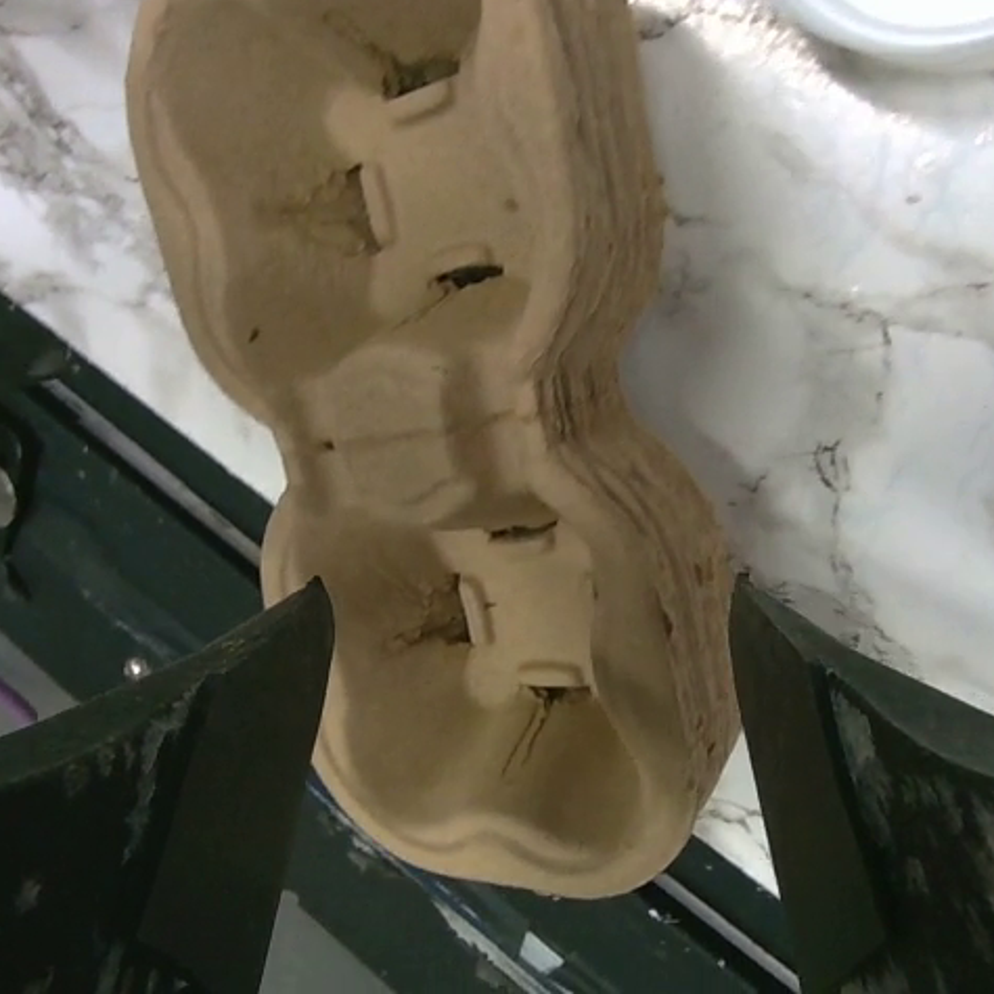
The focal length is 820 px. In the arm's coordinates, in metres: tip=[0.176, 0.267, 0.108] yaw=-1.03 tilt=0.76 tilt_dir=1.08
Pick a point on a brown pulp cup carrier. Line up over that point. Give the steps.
Brown pulp cup carrier: pixel (400, 183)
Spot straight below the gripper: (688, 492)
Error right in the picture ≈ -0.061 m
Error up in the picture ≈ 0.082 m
Picture right, in the arm's axes = (cos(yaw), sin(yaw)) = (cos(-1.03), sin(-1.03)) = (0.515, -0.857)
Picture up, in the arm's axes = (-sin(yaw), cos(yaw)) = (0.857, 0.515)
Move = error right × picture right + error up × picture up = -0.061 × (0.515, -0.857) + 0.082 × (0.857, 0.515) = (0.039, 0.095) m
Target = tip + move = (0.176, 0.267) + (0.039, 0.095) = (0.215, 0.362) m
Distance to move = √(0.039² + 0.095²) = 0.103 m
Already lined up (within 0.02 m)? 0.103 ≥ 0.02, so no
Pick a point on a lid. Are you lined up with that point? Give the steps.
Lid: pixel (925, 30)
Spot straight below the gripper: (688, 492)
Error right in the picture ≈ 0.055 m
Error up in the picture ≈ 0.103 m
Picture right, in the arm's axes = (cos(yaw), sin(yaw)) = (cos(-1.03), sin(-1.03)) = (0.515, -0.857)
Picture up, in the arm's axes = (-sin(yaw), cos(yaw)) = (0.857, 0.515)
Move = error right × picture right + error up × picture up = 0.055 × (0.515, -0.857) + 0.103 × (0.857, 0.515) = (0.117, 0.006) m
Target = tip + move = (0.176, 0.267) + (0.117, 0.006) = (0.293, 0.273) m
Distance to move = √(0.117² + 0.006²) = 0.117 m
Lined up (within 0.02 m)? 0.117 ≥ 0.02, so no
